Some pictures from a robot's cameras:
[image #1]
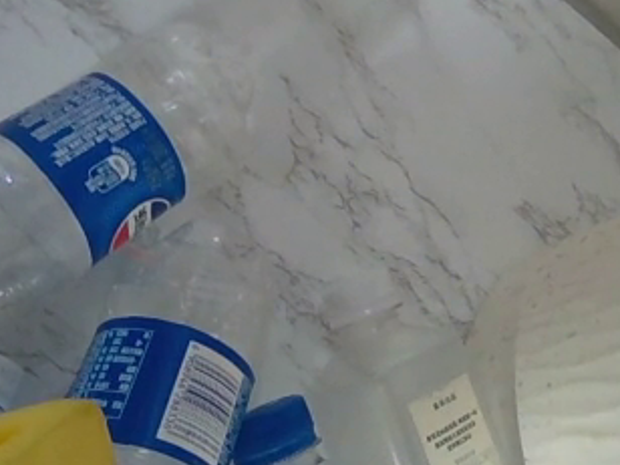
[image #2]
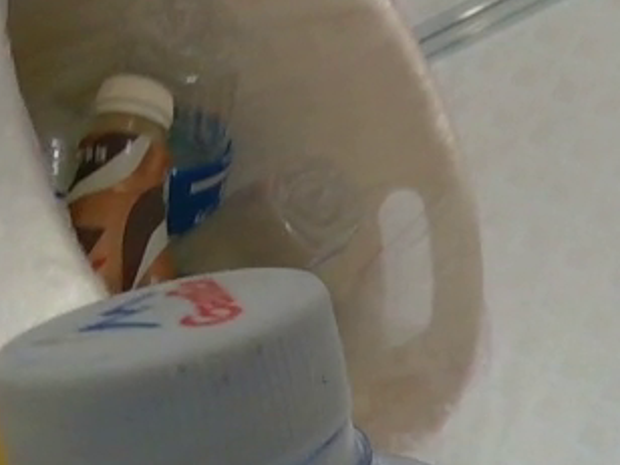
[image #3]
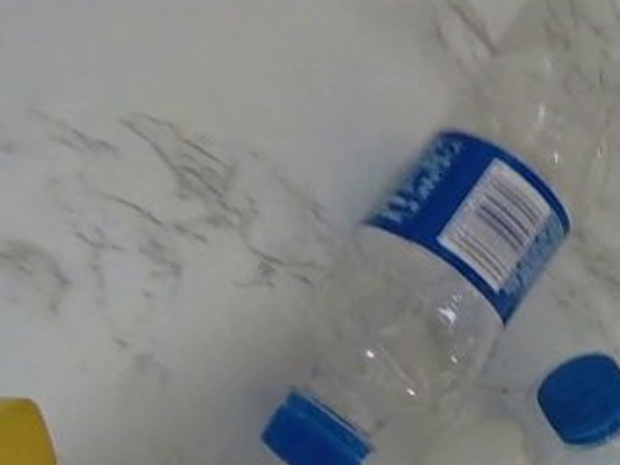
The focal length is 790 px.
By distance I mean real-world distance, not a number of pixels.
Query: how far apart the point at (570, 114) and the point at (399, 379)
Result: 15.2 centimeters
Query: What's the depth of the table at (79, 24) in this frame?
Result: 24.4 centimeters
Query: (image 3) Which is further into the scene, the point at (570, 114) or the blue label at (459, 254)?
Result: The point at (570, 114)
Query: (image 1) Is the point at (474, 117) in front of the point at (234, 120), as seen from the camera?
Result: No
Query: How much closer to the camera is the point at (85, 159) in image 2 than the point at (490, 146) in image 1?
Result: 9.7 centimeters
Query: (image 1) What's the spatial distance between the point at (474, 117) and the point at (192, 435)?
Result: 25.9 centimeters
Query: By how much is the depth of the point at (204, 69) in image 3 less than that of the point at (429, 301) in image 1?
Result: 13.0 centimeters
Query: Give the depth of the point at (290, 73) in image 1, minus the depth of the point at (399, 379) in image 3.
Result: 14.8 centimeters
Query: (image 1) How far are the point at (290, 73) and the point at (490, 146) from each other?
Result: 12.7 centimeters
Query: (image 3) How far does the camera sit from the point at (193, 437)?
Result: 25.2 centimeters
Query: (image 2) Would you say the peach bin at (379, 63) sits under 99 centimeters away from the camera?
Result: Yes
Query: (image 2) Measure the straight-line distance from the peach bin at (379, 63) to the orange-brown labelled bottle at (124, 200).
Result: 15.9 centimeters
